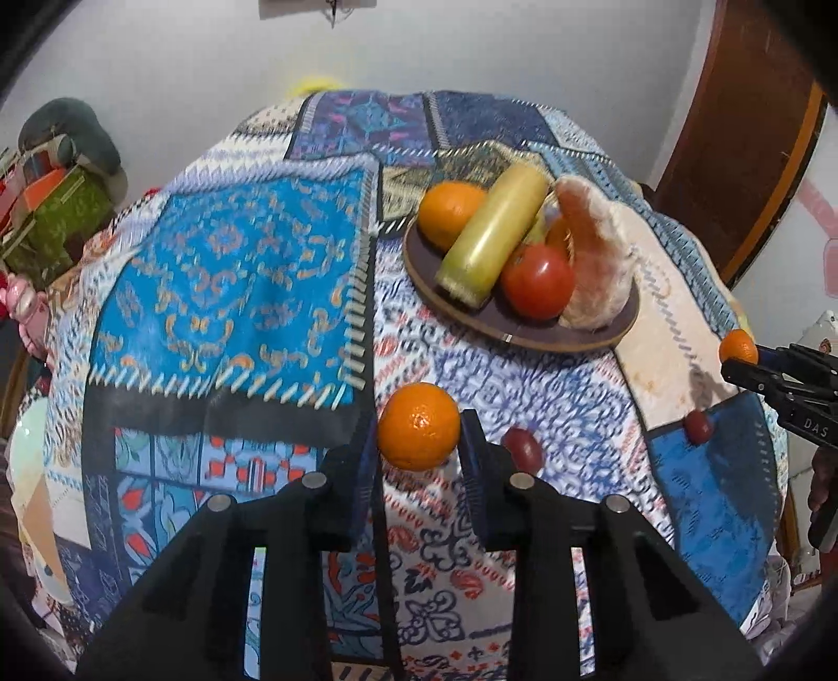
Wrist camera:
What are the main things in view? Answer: Orange fruits, a tomato, a yellow-green cylinder, dark red grape-like items, a plate, a patterned cloth and grippers
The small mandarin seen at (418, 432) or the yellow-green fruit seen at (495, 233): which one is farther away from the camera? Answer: The yellow-green fruit.
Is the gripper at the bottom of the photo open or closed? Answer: It is partly open, with its jaws on either side of an orange fruit.
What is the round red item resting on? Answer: The dark plate
